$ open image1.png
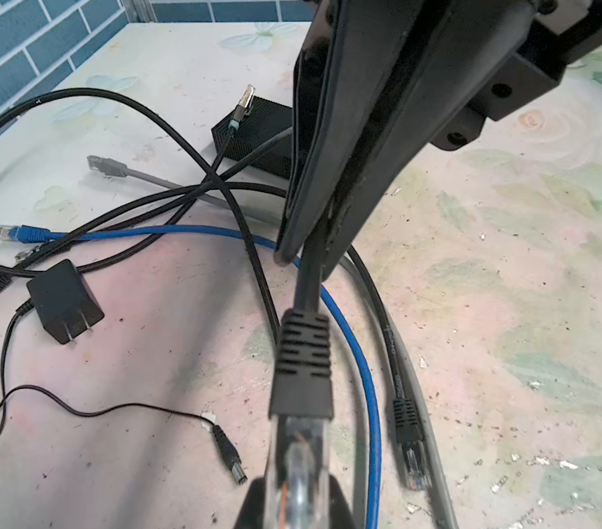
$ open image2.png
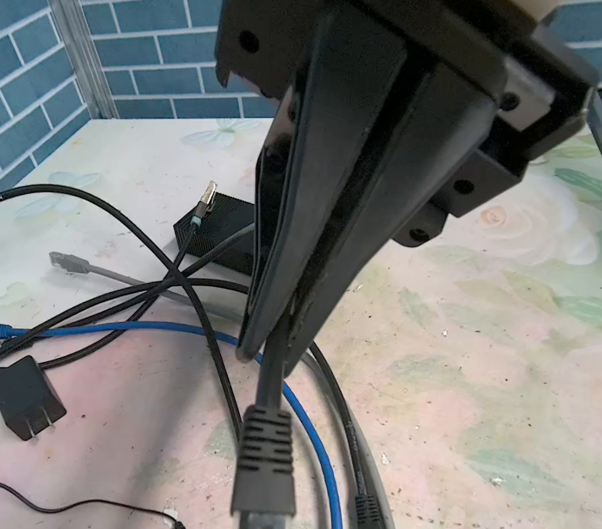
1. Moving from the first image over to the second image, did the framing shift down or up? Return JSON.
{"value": "up"}
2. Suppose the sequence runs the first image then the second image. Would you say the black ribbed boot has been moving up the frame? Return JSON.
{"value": "no"}
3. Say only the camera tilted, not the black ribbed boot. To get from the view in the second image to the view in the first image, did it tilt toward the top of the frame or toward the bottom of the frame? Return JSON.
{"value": "toward the bottom of the frame"}
